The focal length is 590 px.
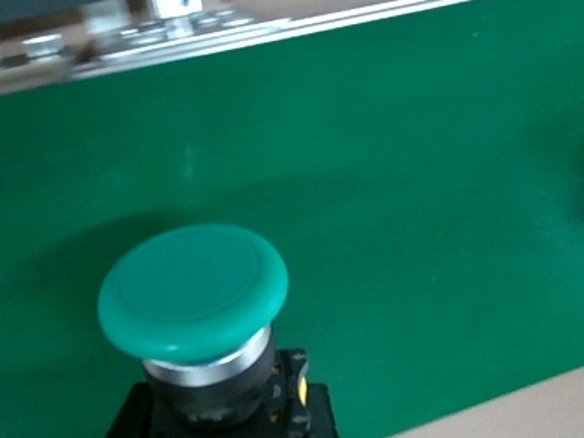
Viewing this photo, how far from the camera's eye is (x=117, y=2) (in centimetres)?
16.4

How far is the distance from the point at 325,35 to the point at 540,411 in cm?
29.3

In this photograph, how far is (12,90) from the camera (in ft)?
0.447

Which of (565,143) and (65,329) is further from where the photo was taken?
(565,143)

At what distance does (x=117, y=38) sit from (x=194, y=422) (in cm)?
10.2

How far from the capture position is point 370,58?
0.527ft

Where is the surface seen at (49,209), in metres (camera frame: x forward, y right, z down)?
(0.150, -0.063, -0.002)

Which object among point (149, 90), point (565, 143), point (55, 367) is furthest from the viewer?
point (565, 143)

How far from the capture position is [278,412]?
13.5 cm

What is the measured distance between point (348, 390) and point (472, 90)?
10.6 centimetres

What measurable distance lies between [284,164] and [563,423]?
0.971 ft

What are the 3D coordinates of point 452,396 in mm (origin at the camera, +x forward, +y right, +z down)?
(218, 58, 64)

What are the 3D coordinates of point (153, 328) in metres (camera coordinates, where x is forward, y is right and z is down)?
(0.117, -0.027, 0.022)

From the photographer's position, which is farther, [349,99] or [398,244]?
[398,244]

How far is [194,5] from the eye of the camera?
0.171 m

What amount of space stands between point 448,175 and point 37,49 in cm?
12.3

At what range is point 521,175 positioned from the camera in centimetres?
19.2

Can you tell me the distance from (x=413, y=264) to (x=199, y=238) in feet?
0.264

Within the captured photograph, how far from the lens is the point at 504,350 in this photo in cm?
21.8

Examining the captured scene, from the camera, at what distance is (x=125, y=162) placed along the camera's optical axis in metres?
0.151

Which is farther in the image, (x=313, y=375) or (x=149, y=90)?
(x=313, y=375)

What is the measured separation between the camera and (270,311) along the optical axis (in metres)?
0.125

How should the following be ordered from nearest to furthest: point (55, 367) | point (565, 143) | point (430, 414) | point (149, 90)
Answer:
point (149, 90) → point (55, 367) → point (565, 143) → point (430, 414)
